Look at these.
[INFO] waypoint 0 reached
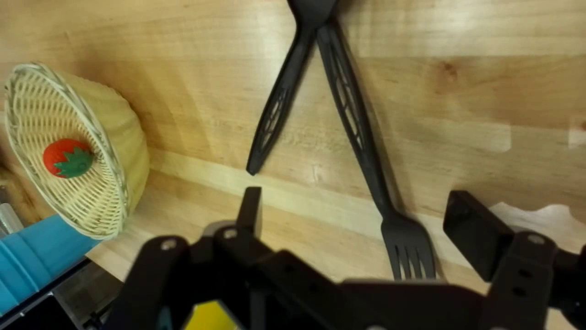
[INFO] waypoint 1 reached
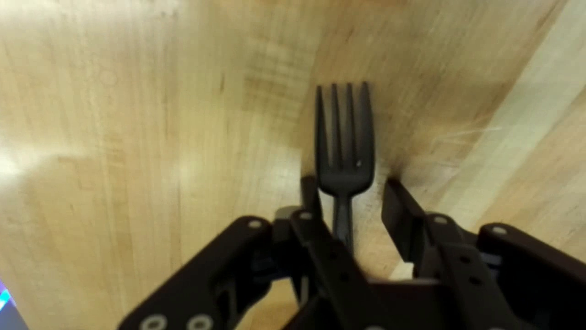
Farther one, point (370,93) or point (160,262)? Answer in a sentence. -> Checking point (370,93) against point (160,262), the farther from the camera turns out to be point (160,262).
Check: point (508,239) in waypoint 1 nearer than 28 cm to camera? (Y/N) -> Y
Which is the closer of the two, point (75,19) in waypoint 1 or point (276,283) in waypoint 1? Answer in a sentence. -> Comparing point (75,19) in waypoint 1 and point (276,283) in waypoint 1, the smaller distance from the camera belongs to point (75,19) in waypoint 1.
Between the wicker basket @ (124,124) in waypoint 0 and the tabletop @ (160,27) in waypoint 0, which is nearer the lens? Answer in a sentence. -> Of the two, the tabletop @ (160,27) in waypoint 0 and the wicker basket @ (124,124) in waypoint 0, the one nearest the camera is the tabletop.
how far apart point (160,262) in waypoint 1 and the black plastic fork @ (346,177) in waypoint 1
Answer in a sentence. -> The distance from point (160,262) in waypoint 1 to the black plastic fork @ (346,177) in waypoint 1 is 13.4 cm.
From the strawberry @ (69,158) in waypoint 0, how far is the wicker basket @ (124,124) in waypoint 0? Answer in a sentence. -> The real-world distance between the strawberry @ (69,158) in waypoint 0 and the wicker basket @ (124,124) in waypoint 0 is approximately 13.9 cm.
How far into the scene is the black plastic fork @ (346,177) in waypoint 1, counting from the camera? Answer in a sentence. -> The camera sees the black plastic fork @ (346,177) in waypoint 1 at a depth of 14.6 cm.
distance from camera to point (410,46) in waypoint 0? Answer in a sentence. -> The range from the camera to point (410,46) in waypoint 0 is 13.6 cm.
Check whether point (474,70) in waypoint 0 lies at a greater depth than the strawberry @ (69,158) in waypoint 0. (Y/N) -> N
